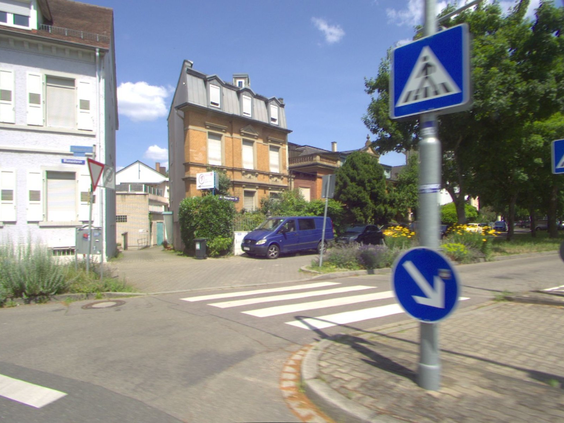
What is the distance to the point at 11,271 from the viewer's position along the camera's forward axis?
6805mm

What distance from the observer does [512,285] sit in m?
8.73

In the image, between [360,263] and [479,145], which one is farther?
[479,145]

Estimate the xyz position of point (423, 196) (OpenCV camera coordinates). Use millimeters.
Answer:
(14655, -1504, 36415)

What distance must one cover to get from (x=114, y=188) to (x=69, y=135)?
6295 millimetres

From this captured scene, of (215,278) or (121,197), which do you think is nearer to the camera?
(215,278)

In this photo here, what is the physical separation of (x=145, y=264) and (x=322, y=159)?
60.9ft

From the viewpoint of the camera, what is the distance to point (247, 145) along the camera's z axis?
22784mm

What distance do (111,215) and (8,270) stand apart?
12.5m

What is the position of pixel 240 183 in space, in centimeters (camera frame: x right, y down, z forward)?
(-261, -172, 2191)

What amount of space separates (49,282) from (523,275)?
1241 cm

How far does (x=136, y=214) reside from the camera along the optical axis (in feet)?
122

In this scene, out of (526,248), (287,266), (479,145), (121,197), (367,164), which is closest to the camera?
(287,266)

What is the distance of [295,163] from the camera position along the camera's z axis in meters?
29.5

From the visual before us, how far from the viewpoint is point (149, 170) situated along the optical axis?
68.5 m

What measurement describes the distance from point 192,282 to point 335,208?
42.2ft

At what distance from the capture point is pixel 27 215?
42.4 feet

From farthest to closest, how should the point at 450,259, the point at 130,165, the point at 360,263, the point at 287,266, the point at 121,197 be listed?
the point at 130,165
the point at 121,197
the point at 287,266
the point at 360,263
the point at 450,259

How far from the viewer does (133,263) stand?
44.9ft

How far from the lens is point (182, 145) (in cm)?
2221

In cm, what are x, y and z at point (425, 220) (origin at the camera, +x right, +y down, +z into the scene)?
(1841, 118, 4473)

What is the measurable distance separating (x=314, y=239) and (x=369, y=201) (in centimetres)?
1033

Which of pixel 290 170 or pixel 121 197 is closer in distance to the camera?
pixel 290 170
